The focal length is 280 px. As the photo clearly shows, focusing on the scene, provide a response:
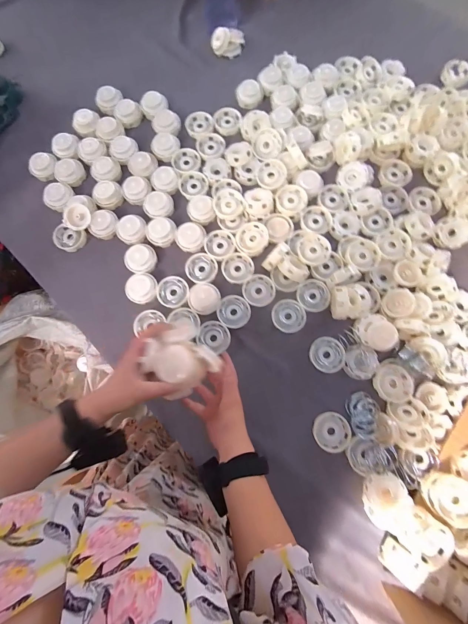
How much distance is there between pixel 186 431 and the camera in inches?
20.45

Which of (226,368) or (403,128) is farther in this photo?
(403,128)

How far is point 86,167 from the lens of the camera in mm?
619

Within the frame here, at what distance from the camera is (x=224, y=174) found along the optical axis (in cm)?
59.6

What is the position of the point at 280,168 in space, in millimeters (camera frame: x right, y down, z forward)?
(94, -294, 582)

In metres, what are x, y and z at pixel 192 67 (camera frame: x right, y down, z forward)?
(-0.113, -0.661, 0.769)

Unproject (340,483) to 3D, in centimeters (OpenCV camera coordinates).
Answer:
(17.4, 28.0, 46.5)

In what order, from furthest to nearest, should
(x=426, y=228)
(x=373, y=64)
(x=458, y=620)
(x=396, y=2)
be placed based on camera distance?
(x=396, y=2), (x=373, y=64), (x=426, y=228), (x=458, y=620)

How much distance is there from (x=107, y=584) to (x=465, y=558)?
44.8cm

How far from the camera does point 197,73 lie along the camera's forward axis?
0.772 m

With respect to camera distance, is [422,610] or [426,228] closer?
[422,610]

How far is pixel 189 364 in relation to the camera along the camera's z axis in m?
0.372

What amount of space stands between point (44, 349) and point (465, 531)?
0.982 metres

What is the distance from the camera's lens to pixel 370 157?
0.593 metres

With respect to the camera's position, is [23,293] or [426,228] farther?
[23,293]

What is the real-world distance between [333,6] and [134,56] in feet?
1.807

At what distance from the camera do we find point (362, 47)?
79.5 cm

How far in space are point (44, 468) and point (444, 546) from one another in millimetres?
541

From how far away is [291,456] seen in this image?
19.44 inches

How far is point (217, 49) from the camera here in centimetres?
66.7

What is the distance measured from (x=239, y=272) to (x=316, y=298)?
0.154 m

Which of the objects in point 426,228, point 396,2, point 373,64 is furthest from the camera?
point 396,2

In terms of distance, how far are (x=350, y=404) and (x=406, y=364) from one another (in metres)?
0.116
